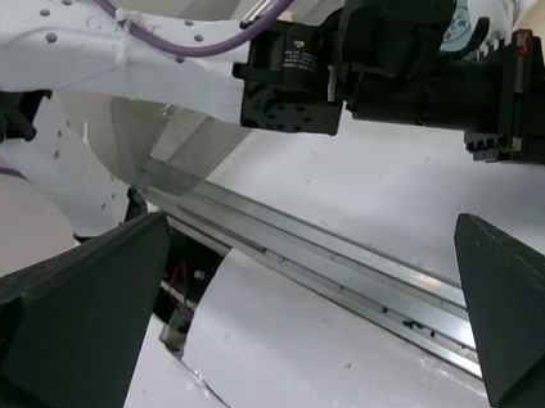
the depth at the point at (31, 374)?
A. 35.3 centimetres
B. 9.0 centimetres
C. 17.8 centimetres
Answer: B
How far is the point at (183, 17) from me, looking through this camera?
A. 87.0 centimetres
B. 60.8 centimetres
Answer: A
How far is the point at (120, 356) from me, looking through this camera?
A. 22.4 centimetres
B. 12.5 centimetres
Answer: B
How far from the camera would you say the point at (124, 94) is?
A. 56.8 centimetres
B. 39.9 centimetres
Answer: B
